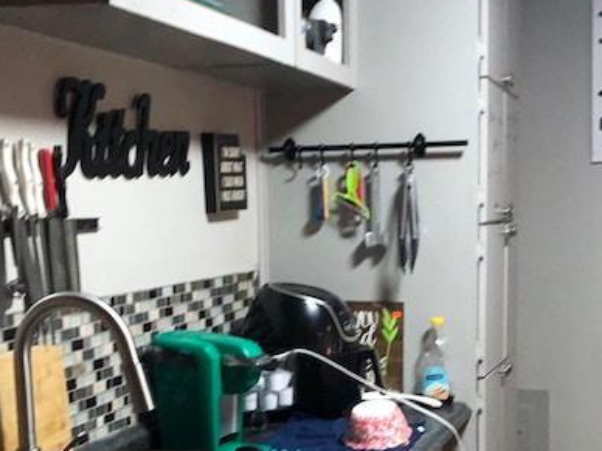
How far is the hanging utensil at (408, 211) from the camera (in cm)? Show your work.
Edges: (408, 161), (408, 274)
True size across the line of sight ≈ 29.6 cm
Apparent size = 274 - 161 = 113 px
Focal length ≈ 1050 px
Distance = focal length · true size / apparent size = 1050 · 29.6 / 113 = 275.0 cm
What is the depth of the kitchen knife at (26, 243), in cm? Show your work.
Edges: (25, 139), (30, 306)
True size across the line of sight ≈ 29.2 cm
Apparent size = √((30 - 25)² + (306 - 139)²) = 167 px
Distance = focal length · true size / apparent size = 1050 · 29.2 / 167 = 183.6 cm
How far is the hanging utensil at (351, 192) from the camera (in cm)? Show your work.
Edges: (351, 160), (359, 223)
True size across the line of sight ≈ 16.7 cm
Apparent size = √((359 - 351)² + (223 - 160)²) = 64 px
Distance = focal length · true size / apparent size = 1050 · 16.7 / 64 = 274.0 cm
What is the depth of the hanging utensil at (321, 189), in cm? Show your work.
Edges: (320, 161), (320, 226)
True size across the line of sight ≈ 17.4 cm
Apparent size = 226 - 161 = 65 px
Distance = focal length · true size / apparent size = 1050 · 17.4 / 65 = 281.1 cm
